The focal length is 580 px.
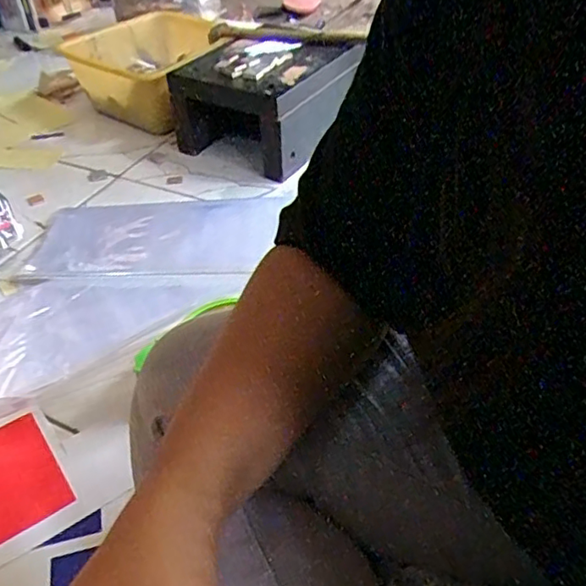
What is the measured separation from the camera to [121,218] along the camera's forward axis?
80.9 cm

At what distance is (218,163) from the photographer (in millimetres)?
927

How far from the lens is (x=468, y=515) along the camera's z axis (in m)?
0.351

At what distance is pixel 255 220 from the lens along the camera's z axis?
809 mm

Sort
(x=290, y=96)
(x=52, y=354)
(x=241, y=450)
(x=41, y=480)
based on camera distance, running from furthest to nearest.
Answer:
(x=290, y=96), (x=52, y=354), (x=41, y=480), (x=241, y=450)

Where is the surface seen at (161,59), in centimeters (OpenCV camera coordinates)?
(-30.4, -53.9, 133.2)

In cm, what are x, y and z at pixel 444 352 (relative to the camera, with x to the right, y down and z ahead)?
(9.8, 3.9, 37.3)

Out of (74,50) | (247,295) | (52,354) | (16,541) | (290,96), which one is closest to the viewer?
(247,295)

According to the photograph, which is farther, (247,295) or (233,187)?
(233,187)

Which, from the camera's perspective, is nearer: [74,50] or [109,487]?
[109,487]

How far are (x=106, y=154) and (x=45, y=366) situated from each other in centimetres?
48.8

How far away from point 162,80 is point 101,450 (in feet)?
2.227

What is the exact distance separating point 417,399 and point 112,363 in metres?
0.362

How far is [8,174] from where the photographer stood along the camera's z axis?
890 mm

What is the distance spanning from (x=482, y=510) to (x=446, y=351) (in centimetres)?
9.9

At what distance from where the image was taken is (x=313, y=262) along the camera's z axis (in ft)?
1.184

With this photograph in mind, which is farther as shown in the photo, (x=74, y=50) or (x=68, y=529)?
(x=74, y=50)

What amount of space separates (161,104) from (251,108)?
9.69 inches

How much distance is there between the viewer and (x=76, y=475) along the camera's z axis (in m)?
0.517

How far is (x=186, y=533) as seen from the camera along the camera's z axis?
0.714 feet

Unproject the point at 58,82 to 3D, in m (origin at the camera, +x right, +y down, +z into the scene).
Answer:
(-0.505, -0.454, 1.243)

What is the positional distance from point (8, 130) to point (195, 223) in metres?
0.515

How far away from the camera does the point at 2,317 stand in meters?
0.666
